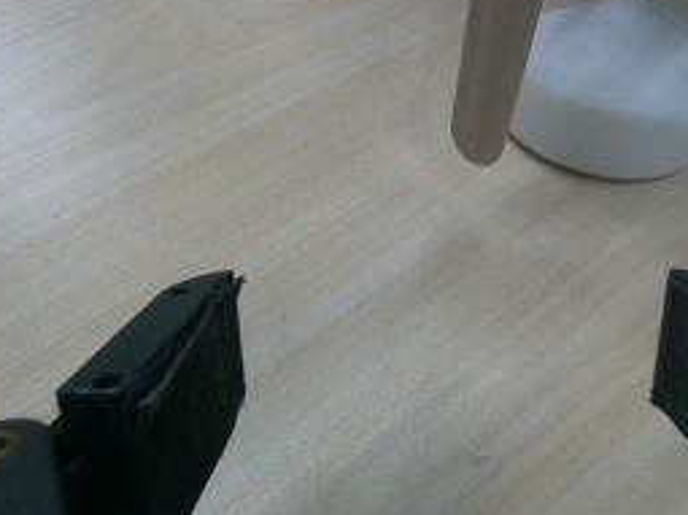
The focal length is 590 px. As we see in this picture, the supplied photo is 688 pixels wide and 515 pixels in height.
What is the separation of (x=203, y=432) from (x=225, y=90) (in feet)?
0.53

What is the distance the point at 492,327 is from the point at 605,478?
0.150 feet

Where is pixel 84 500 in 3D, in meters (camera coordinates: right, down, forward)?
(-0.028, 0.027, 0.068)

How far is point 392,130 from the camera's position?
0.661 feet

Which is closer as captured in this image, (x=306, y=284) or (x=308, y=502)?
(x=308, y=502)

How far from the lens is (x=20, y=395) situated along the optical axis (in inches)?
5.97

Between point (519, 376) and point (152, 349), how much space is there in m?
0.10

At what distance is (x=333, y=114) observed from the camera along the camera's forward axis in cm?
20.8

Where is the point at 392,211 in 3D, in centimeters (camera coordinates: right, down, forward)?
(1.5, -1.4, 18.0)

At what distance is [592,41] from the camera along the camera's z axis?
5.93 inches

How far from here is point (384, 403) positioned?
14.3 centimetres

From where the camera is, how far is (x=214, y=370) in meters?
0.09

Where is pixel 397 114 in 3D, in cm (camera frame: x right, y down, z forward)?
(2.0, -5.0, 20.6)

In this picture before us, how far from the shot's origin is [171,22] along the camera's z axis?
0.25 metres

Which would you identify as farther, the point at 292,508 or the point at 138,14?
the point at 138,14

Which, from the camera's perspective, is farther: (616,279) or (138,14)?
(138,14)

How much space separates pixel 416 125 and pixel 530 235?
59 millimetres

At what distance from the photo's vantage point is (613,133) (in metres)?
0.17

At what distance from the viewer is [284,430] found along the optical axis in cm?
14.1

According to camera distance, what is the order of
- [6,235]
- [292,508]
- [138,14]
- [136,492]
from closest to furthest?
1. [136,492]
2. [292,508]
3. [6,235]
4. [138,14]

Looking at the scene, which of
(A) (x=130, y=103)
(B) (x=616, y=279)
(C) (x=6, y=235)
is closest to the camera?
(B) (x=616, y=279)

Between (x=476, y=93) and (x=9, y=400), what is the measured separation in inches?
5.41

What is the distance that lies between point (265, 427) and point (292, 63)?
5.64 inches
